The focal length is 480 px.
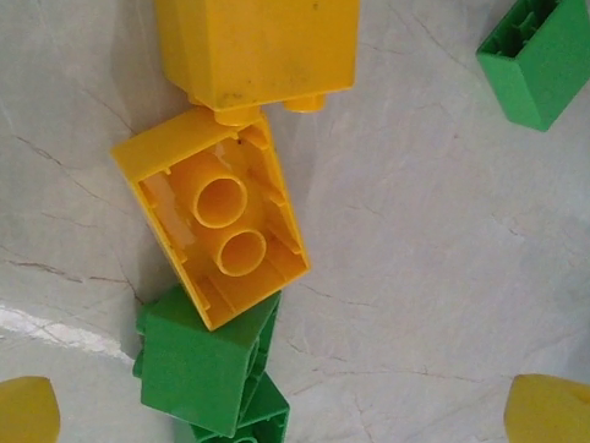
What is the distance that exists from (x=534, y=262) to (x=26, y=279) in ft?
0.753

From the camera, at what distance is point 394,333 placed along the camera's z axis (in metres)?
0.209

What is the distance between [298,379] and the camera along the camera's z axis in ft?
0.615

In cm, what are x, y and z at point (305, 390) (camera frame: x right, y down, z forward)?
(0.4, 6.8, 19.3)

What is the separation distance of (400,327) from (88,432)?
0.128 m

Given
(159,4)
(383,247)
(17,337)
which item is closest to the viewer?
(159,4)

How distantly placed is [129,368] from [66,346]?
21mm

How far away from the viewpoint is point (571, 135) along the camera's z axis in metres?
0.212

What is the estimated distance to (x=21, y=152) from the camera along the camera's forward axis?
101 millimetres

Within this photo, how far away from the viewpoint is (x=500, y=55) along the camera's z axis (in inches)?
6.02

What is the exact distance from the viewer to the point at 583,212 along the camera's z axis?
0.250 meters

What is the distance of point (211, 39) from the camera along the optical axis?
0.266 ft

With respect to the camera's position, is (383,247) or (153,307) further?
(383,247)

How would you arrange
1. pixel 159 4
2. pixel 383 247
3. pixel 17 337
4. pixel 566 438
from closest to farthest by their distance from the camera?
pixel 566 438 < pixel 159 4 < pixel 17 337 < pixel 383 247

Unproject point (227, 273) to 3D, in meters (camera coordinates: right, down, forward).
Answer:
(-0.017, 0.013, 0.116)

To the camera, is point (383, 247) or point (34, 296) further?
point (383, 247)

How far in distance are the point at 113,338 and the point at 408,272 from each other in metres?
0.114

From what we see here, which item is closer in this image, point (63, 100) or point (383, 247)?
point (63, 100)

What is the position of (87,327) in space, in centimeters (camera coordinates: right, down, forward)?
(-5.6, 2.9, 12.8)

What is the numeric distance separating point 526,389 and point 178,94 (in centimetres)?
9.6

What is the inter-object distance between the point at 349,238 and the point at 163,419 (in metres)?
0.087

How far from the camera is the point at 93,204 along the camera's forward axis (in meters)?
0.115

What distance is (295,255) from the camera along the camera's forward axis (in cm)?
12.7
